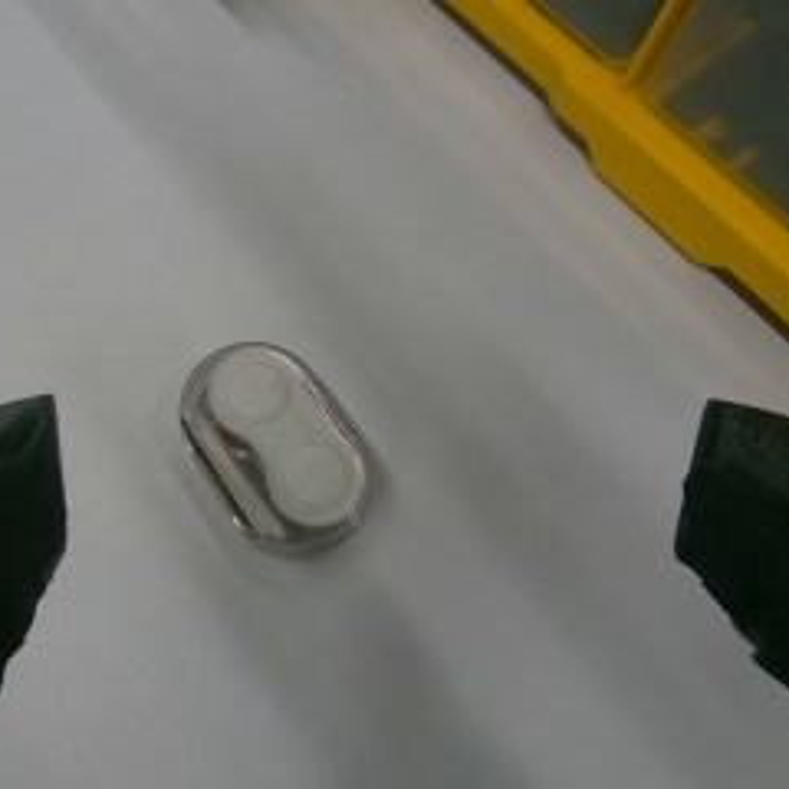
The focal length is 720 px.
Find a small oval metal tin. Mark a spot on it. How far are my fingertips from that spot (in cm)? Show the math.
Where the fingertips would meet: pixel (354, 435), depth ≈ 11.2 cm
Small oval metal tin: pixel (277, 445), depth ≈ 19.8 cm
Forward = object depth − fingertip depth = 19.8 − 11.2 = 8.6 cm
Right of the fingertips ≈ -1.4 cm
Down from the fingertips ≈ 0.8 cm
Distance = √(forward² + right² + down²) = √(8.6² + (-1.4)² + 0.8²) = 8.7 cm
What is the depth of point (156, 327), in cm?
23.0
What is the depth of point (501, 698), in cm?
19.0
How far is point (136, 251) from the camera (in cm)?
24.1
